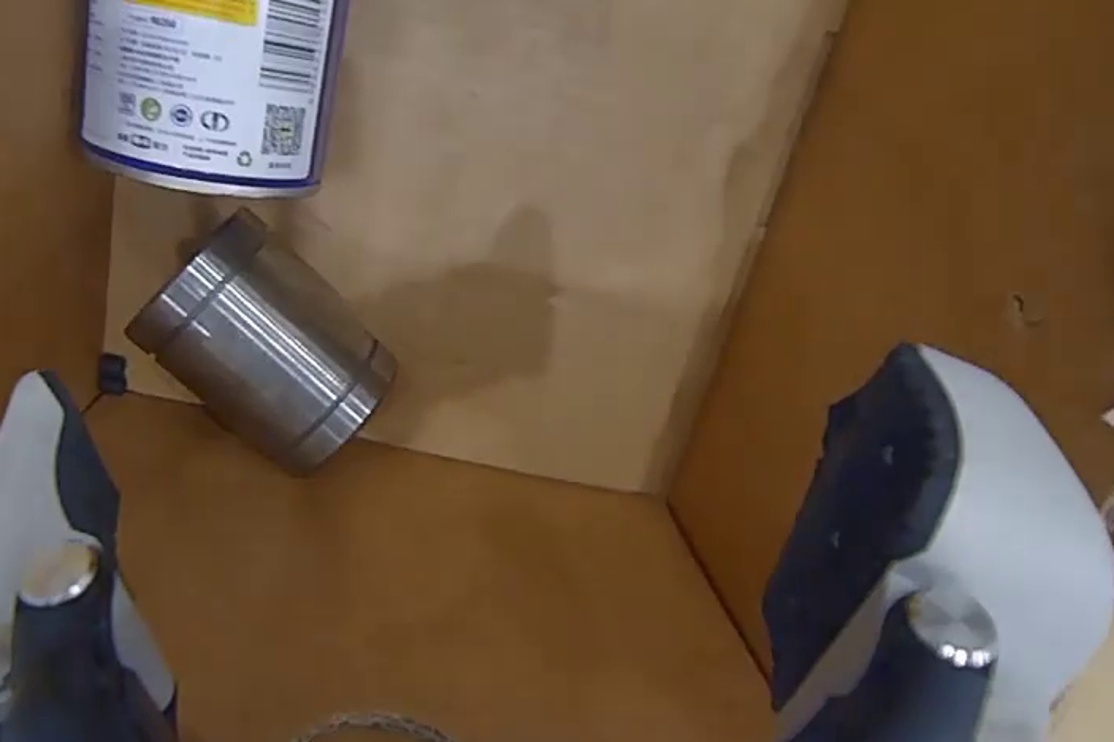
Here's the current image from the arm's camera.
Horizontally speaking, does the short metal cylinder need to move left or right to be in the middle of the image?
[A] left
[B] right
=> [B] right
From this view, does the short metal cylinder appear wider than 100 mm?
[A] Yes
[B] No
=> [B] No
